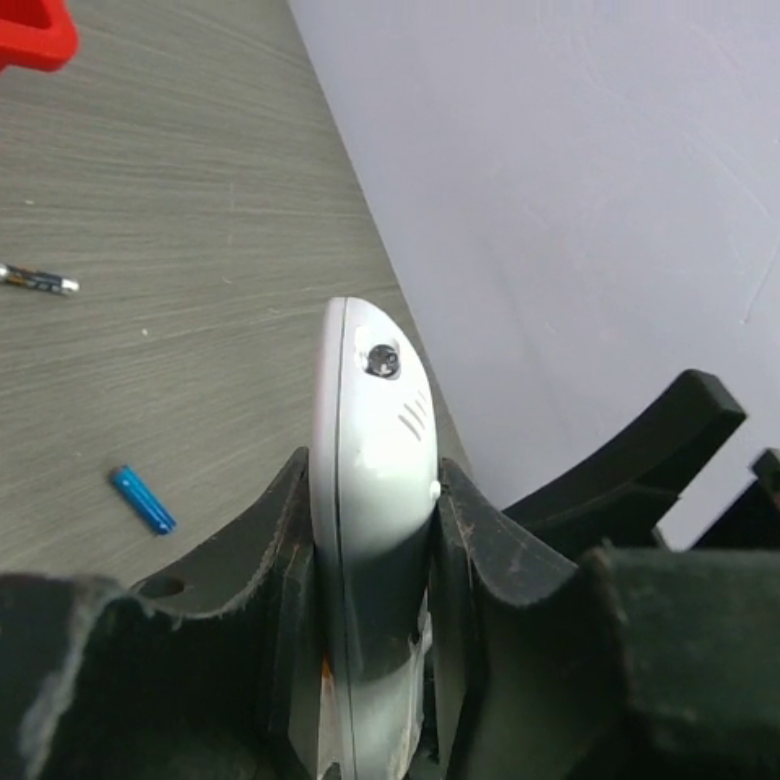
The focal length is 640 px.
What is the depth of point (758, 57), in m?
0.567
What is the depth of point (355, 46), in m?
0.708
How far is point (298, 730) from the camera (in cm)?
9.0
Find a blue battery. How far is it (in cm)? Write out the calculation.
Location: (127, 483)
Opposite edges: (115, 469), (169, 532)
Size in pixels = sqrt((169 - 115)^2 + (532 - 469)^2) = 83 px
Actual size ≈ 4.4 cm
Depth = focal length * actual size / size in pixels = 640 * 4.4 / 83 = 33.9 cm
